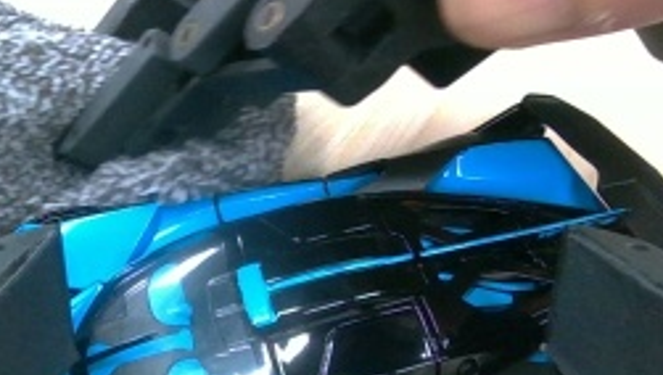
Input: What is the range offset of the surface at (x=598, y=59) behind the surface at (x=299, y=162)? I need it in millimetres. Number only.
Output: 54
Input: Is the surface at (x=511, y=17) less than 200 millimetres from the camera? Write 1 for yes and 0 for no.
Output: 1
Input: Which has more distance from the camera: the surface at (x=283, y=9) or the surface at (x=532, y=96)?
Output: surface at (x=532, y=96)
